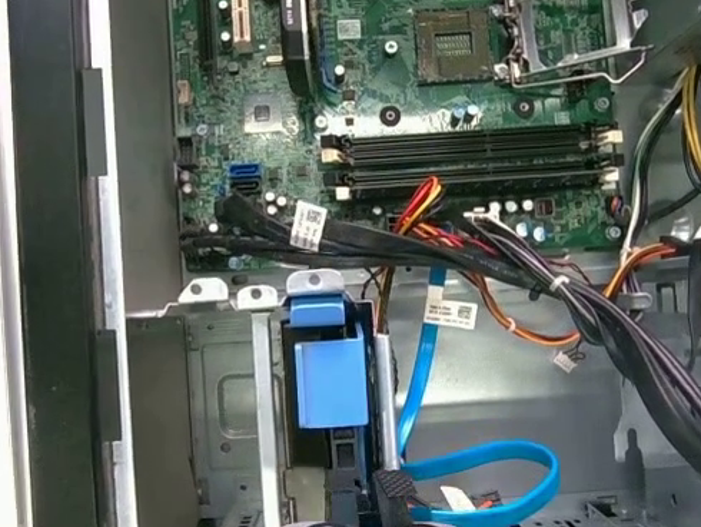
Q: From this vantage point, how far off is point (242, 510)?
A: It's about 312 mm away.
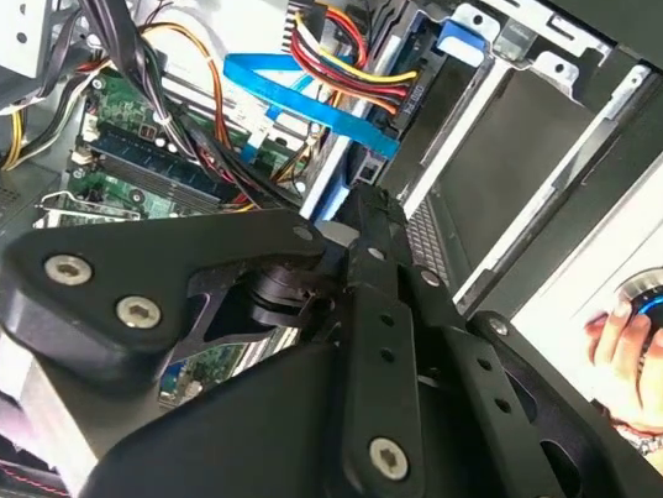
Q: From this vantage point, how far off is point (74, 460)?
A: It's about 63 mm away.
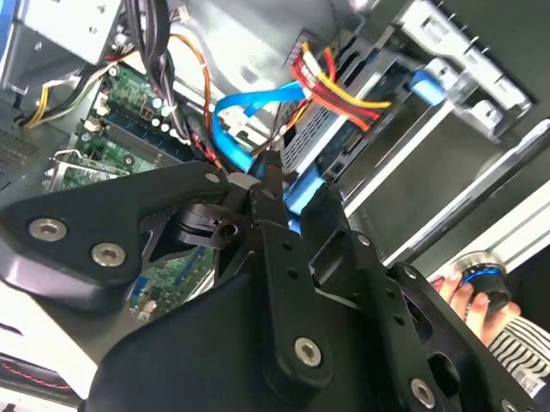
Q: From this vantage point, how far off is point (39, 120)?
A: It's about 302 mm away.
